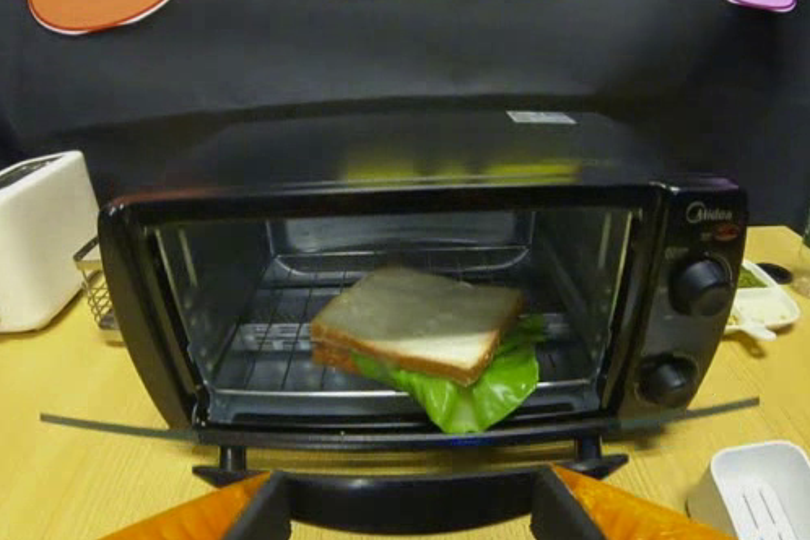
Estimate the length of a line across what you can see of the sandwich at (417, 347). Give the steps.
Real size ≈ 13.4 cm
Edge pixels: (310, 327), (537, 371)
Size in the image = √((537 - 310)² + (371 - 327)²) = 231 px
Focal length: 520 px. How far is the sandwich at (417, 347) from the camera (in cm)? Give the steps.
Distance = focal length · real size / size in the image = 520 · 13.4 / 231 = 30.2 cm
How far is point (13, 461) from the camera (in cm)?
26.0
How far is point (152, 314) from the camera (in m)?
0.245
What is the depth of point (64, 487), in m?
0.250
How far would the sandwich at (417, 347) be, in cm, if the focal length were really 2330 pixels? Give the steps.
Distance = focal length · real size / size in the image = 2330 · 13.4 / 231 = 135.2 cm
